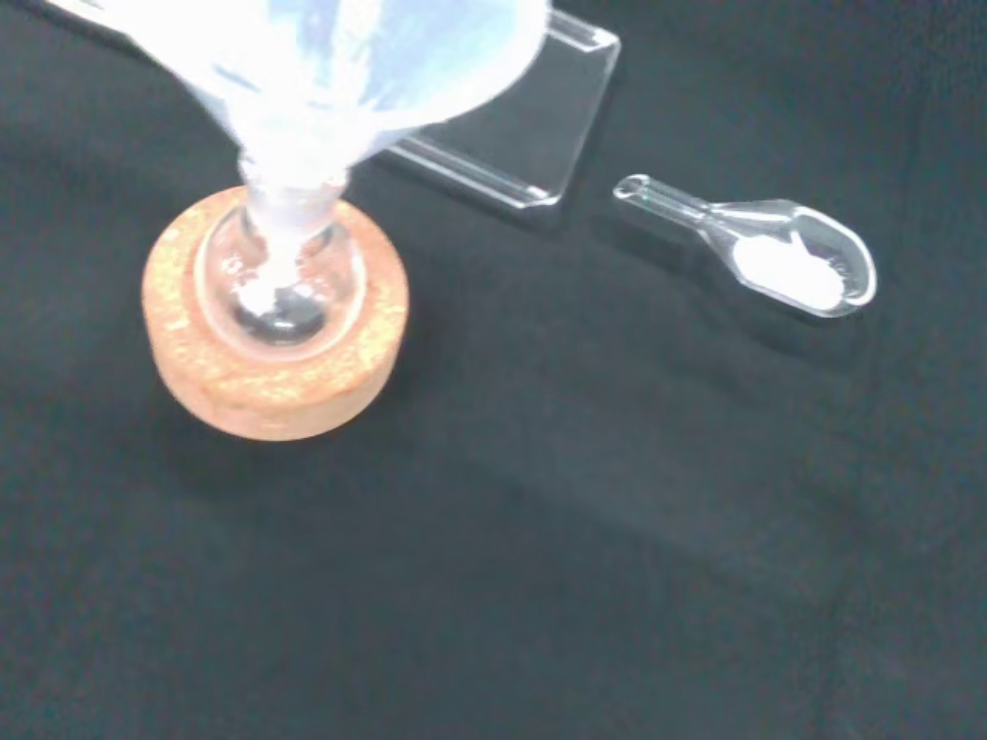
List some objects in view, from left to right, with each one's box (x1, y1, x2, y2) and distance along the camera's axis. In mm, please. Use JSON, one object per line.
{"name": "clear plastic tray", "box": [29, 0, 622, 211], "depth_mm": 372}
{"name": "white powder", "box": [234, 279, 276, 316], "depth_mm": 276}
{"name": "glass weighing funnel", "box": [614, 174, 878, 318], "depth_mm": 373}
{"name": "white powder", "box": [733, 236, 845, 311], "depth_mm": 373}

